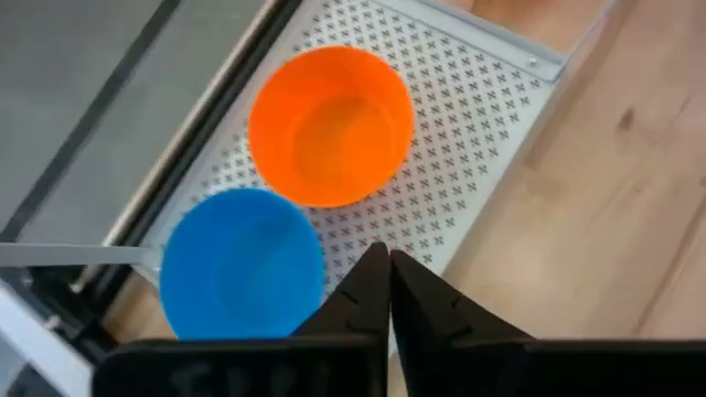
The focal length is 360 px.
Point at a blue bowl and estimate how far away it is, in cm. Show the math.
Position in the image: (241, 276)
Edge pixels: (162, 264), (323, 264)
Apparent size = 323 - 162 = 161 px
Real size ≈ 12.0 cm
Depth = focal length · real size / apparent size = 360 · 12.0 / 161 = 26.8 cm
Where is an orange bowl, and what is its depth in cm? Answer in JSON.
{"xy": [332, 116], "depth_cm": 29.5}
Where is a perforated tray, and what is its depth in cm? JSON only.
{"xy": [481, 95], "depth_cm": 28.1}
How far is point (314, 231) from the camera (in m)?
0.284
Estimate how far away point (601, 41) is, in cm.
27.5
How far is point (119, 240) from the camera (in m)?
0.301
